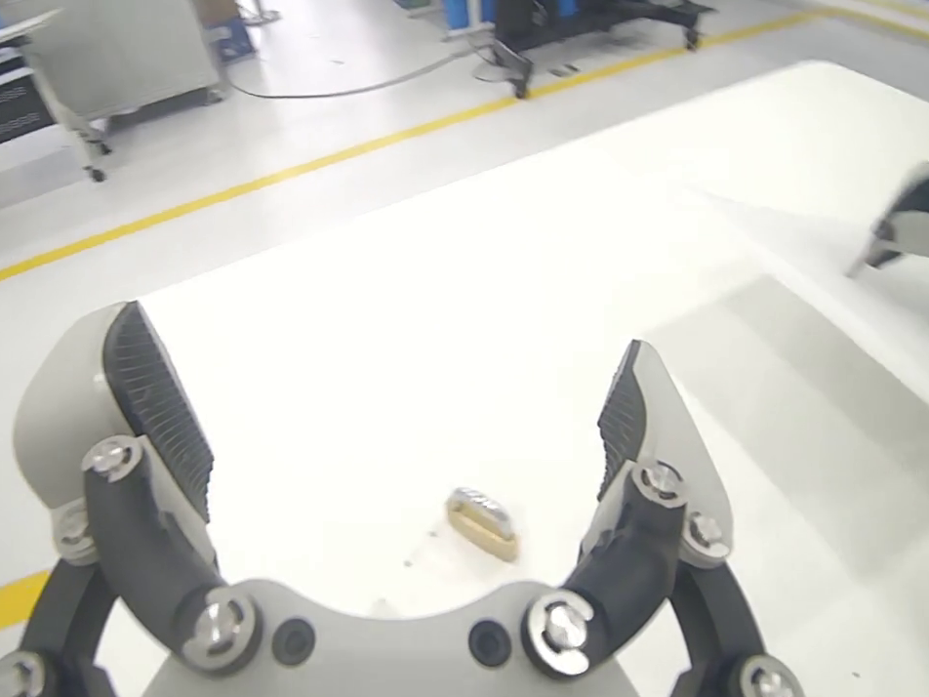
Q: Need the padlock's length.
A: The span of the padlock along its longest direction is 2.0 in.
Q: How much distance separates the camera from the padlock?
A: The padlock appears at a camera distance of 10.3 in.
